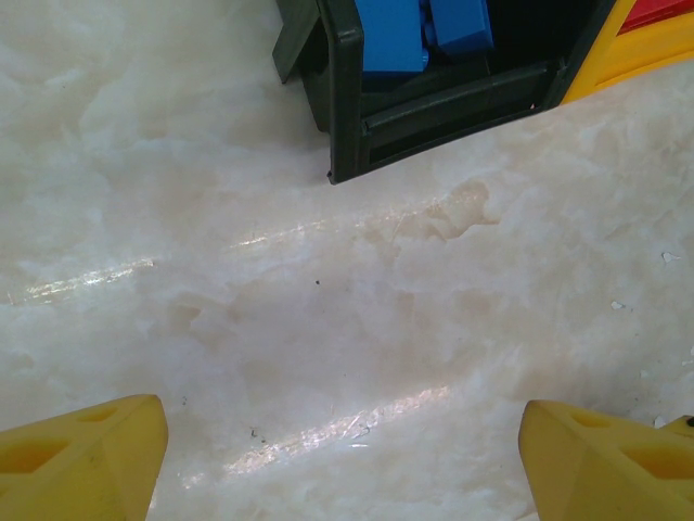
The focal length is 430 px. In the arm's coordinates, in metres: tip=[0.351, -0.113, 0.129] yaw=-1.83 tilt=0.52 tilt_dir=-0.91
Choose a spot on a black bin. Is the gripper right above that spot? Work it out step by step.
Black bin: pixel (380, 124)
Spot straight below the gripper: (263, 324)
Gap right in the picture ~ 0.038 m
Gap up in the picture ~ 0.084 m
Picture right, in the arm's axes = (cos(yaw), sin(yaw)) = (cos(-1.83), sin(-1.83)) = (-0.256, -0.967)
Picture up, in the arm's axes = (-sin(yaw), cos(yaw)) = (0.967, -0.256)
Move = gap right * picture right + gap up * picture up = 0.038 * (-0.256, -0.967) + 0.084 * (0.967, -0.256) = (0.072, -0.058) m
Target = tip + move = (0.351, -0.113) + (0.072, -0.058) = (0.423, -0.171) m
Distance to move = sqrt(0.072**2 + (-0.058)**2) = 0.092 m
Lined up (within 0.02 m)? 0.092 >= 0.02, so no
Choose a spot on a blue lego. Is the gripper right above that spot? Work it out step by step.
Blue lego: pixel (459, 29)
Spot straight below the gripper: (263, 324)
Gap right in the picture ~ 0.072 m
Gap up in the picture ~ 0.126 m
Picture right, in the arm's axes = (cos(yaw), sin(yaw)) = (cos(-1.83), sin(-1.83)) = (-0.256, -0.967)
Picture up, in the arm's axes = (-sin(yaw), cos(yaw)) = (0.967, -0.256)
Move = gap right * picture right + gap up * picture up = 0.072 * (-0.256, -0.967) + 0.126 * (0.967, -0.256) = (0.103, -0.102) m
Target = tip + move = (0.351, -0.113) + (0.103, -0.102) = (0.454, -0.215) m
Distance to move = sqrt(0.103**2 + (-0.102)**2) = 0.145 m
Lined up (within 0.02 m)? 0.145 >= 0.02, so no
